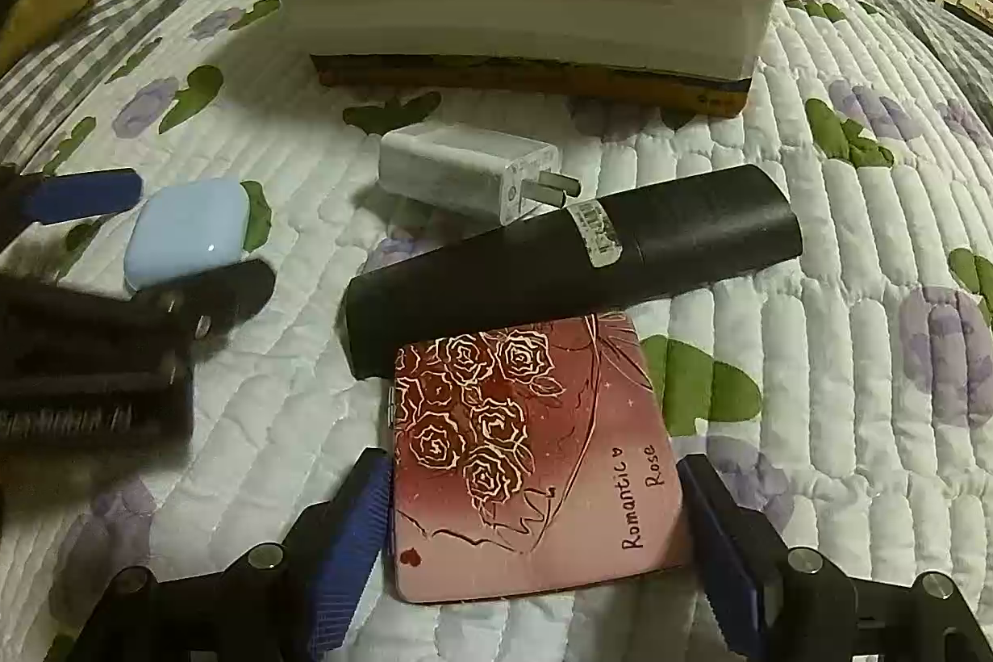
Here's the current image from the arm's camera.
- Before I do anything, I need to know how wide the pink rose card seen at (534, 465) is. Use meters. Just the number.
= 0.065
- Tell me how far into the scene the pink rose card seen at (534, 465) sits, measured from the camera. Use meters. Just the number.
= 0.110
